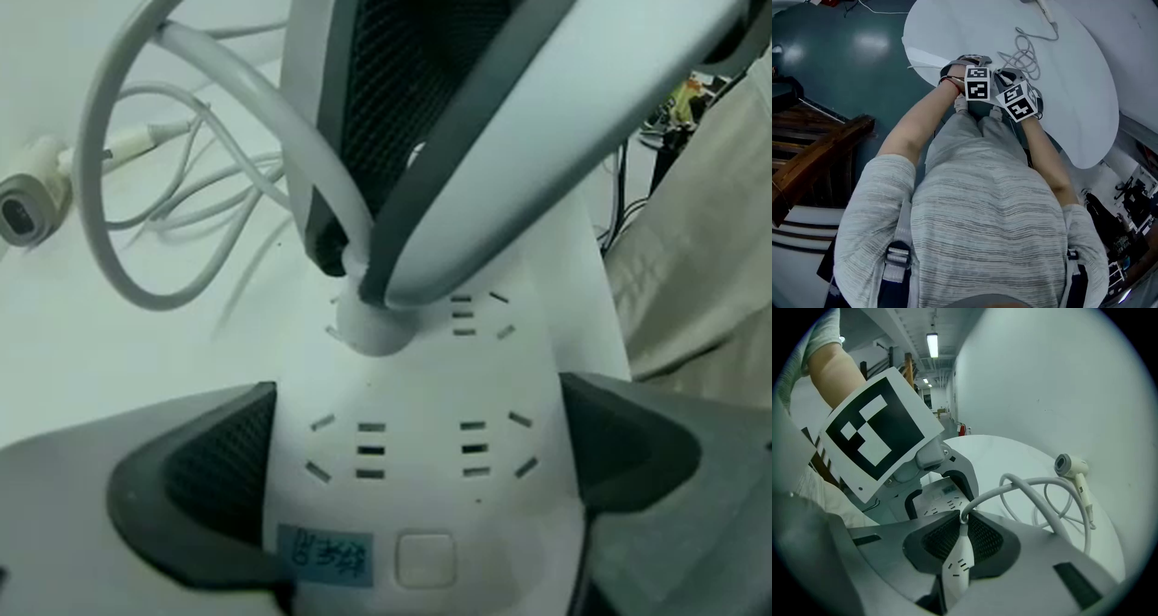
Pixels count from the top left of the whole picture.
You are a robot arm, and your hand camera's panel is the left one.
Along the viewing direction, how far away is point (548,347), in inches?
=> 3.5
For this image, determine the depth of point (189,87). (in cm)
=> 31.1
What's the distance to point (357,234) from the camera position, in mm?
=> 64
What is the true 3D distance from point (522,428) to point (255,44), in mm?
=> 652
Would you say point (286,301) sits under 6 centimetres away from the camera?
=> no
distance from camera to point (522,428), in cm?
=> 7.9
